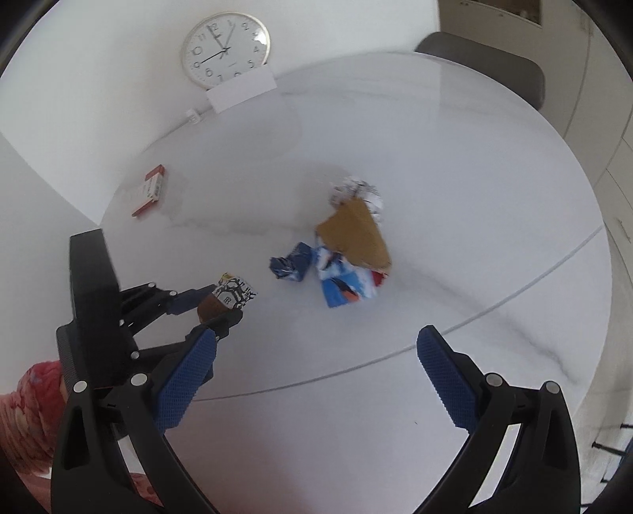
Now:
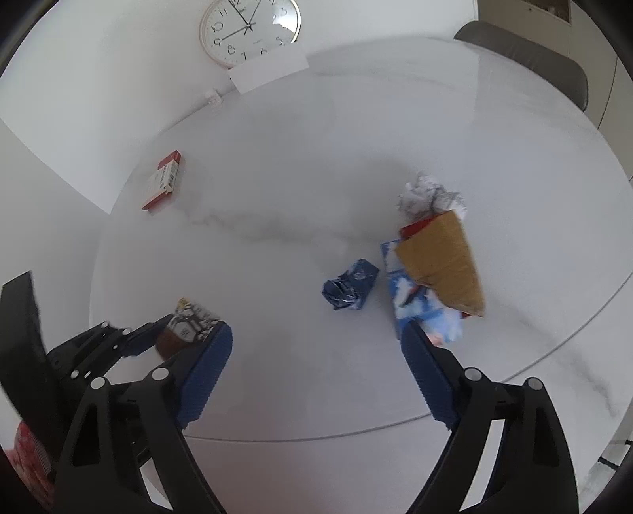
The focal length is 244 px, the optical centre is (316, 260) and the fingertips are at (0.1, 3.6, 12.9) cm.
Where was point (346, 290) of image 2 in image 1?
[286, 264]
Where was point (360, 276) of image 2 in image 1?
[295, 252]
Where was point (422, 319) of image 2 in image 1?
[341, 279]
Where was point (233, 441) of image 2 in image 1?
[202, 400]
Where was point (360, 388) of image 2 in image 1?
[301, 343]
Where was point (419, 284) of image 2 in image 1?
[334, 252]
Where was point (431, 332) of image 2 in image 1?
[347, 289]
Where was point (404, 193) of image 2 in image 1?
[332, 190]
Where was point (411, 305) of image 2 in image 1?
[330, 268]
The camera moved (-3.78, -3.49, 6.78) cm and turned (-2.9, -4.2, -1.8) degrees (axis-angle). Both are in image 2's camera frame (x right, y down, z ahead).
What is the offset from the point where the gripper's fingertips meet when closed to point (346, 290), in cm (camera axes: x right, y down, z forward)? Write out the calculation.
In image 1: (286, 264)
Lens distortion: small
With the camera's turn undone = (286, 264) rotated by (2.9, 4.2, 1.8) degrees = (304, 251)
Parallax in x = 304 - 346 = -42 px
Pixels from centre = 304 - 316 = -12 px
Depth = (focal length * move right - pixels from centre * move ahead) / parallax = (244 * (-3.78) - (-12) * 6.78) / (-42) = (-922.32 - (-81.36)) / (-42) = -840.96 / (-42) = 20.0 cm
Right of the camera = (x - centre x) * depth / focal length = (346 - 316) * 20.0 / 244 = 2.5 cm
Down from the camera = (y - centre y) * depth / focal length = (290 - 260) * 20.0 / 244 = 2.5 cm
From the fingertips = (right, down, depth) - fingertips = (2.5, 2.5, 20.0) - (0.1, 3.6, 12.9) = (2.4, -1.1, 7.1) cm
Between the fingers? no
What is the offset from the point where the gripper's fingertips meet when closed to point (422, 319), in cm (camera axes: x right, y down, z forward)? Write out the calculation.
In image 1: (341, 279)
Lens distortion: too large to triangulate
Depth by eye ≈ 15.9 cm
Right of the camera ≈ 7.6 cm
Down from the camera ≈ 4.2 cm
From the fingertips = (right, down, depth) - fingertips = (7.6, 4.2, 15.9) - (0.1, 3.6, 12.9) = (7.5, 0.6, 3.0) cm
Between the fingers? no
